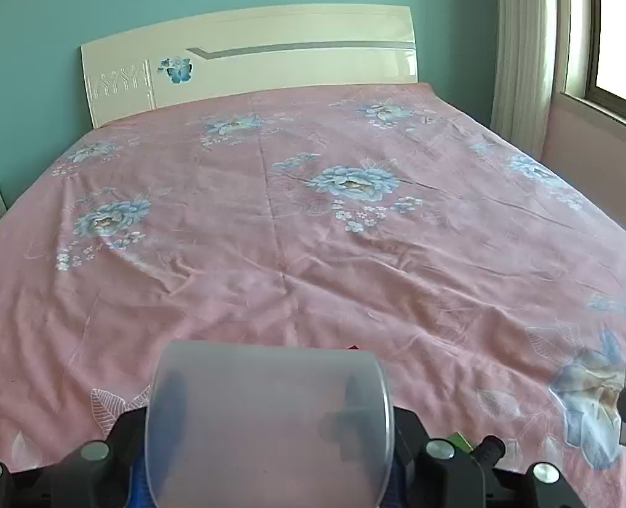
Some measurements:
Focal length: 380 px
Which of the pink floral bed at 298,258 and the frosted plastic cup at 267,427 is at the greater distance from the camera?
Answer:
pink floral bed
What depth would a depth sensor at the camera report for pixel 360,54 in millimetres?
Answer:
1812
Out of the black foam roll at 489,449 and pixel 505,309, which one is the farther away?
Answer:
pixel 505,309
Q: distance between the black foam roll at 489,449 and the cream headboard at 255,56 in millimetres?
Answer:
1922
